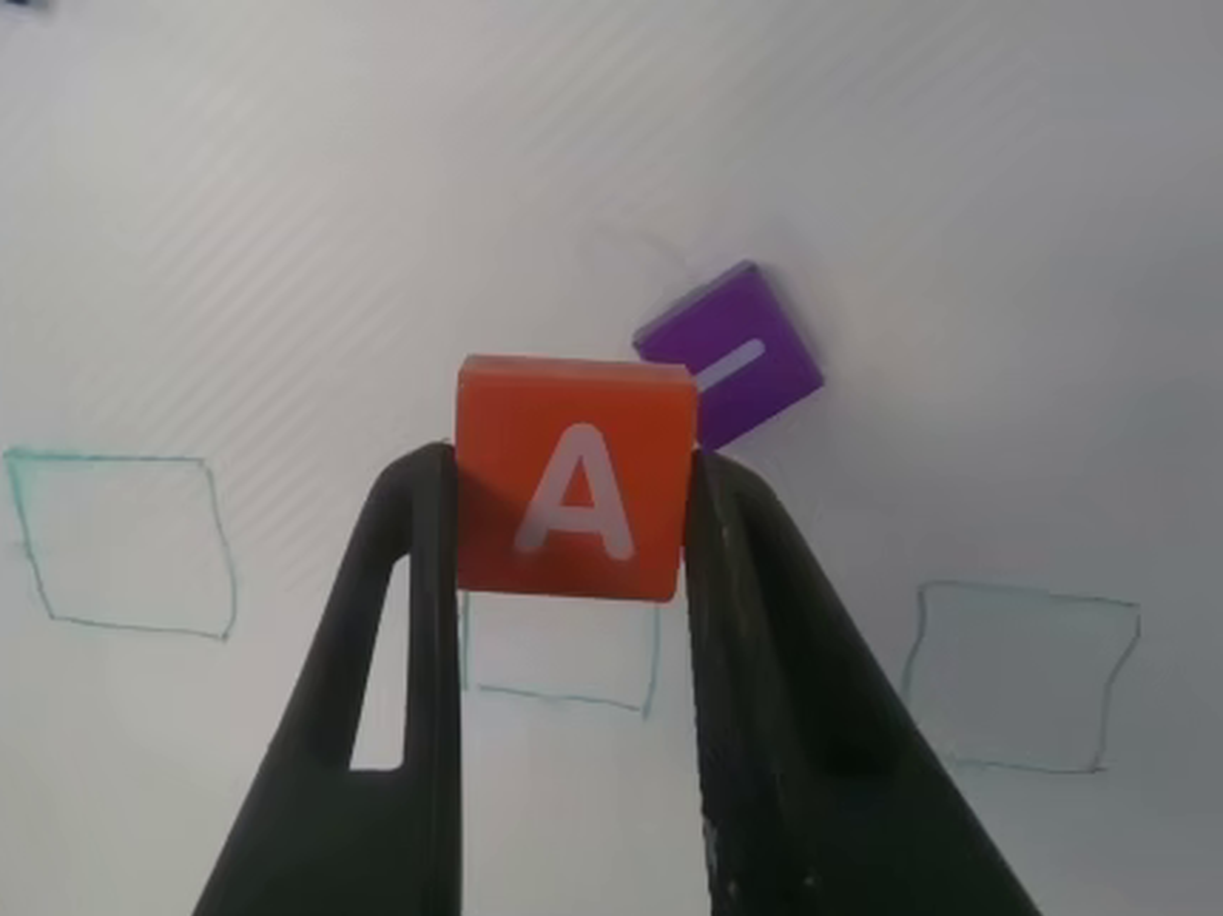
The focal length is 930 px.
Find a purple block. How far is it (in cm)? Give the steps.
Pixel: (726, 337)
Edges: (691, 299), (770, 417)
Span in pixels = √((770 - 691)² + (417 - 299)²) = 142 px
True span ≈ 3.0 cm
Depth = focal length · true span / span in pixels = 930 · 3.0 / 142 = 19.6 cm
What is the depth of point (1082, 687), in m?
0.222
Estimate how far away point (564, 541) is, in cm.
12.1
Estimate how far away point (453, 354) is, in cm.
21.7
